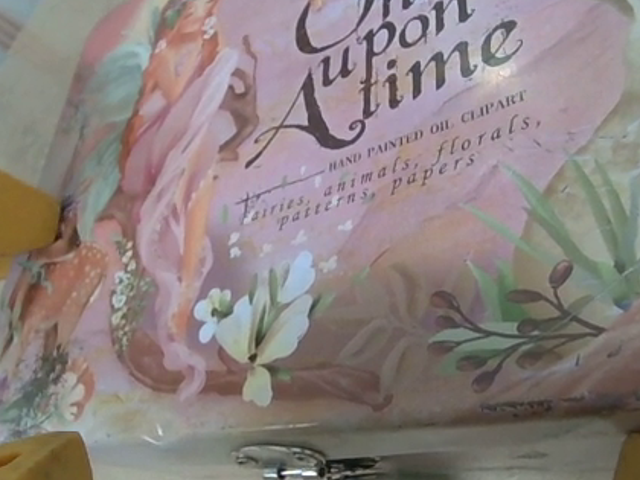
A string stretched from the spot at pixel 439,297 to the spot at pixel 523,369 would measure 20 mm.
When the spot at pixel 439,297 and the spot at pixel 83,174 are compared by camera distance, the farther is the spot at pixel 83,174.
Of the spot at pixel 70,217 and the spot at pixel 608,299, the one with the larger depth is the spot at pixel 70,217.
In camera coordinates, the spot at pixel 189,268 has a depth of 151 mm.
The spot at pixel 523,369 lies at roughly 89 mm from the camera.
